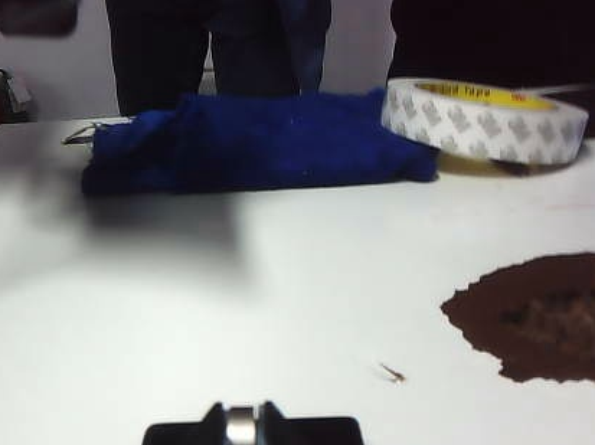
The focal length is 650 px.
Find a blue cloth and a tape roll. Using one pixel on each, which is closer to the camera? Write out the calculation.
Blue cloth: pixel (219, 143), depth ~ 40.2 cm
Tape roll: pixel (479, 121), depth ~ 35.7 cm
Compare the depths: 35.7 < 40.2
Closer: tape roll
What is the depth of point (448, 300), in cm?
24.9
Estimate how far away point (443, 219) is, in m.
0.319
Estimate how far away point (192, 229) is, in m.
0.322
